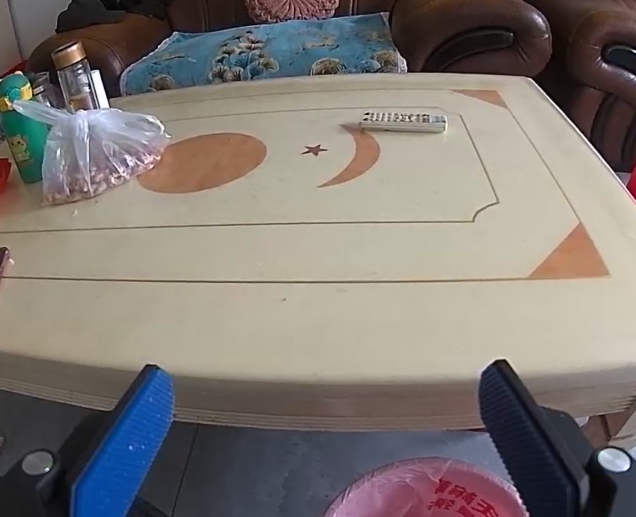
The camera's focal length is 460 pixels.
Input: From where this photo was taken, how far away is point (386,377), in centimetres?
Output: approx. 36.4 centimetres
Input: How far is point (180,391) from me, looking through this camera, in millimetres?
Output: approx. 392 millimetres
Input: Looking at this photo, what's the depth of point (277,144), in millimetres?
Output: approx. 707 millimetres
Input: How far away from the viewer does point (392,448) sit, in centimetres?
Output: approx. 78.5 centimetres
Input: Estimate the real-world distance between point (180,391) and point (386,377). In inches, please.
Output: approx. 7.3 inches
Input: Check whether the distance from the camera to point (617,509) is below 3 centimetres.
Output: no
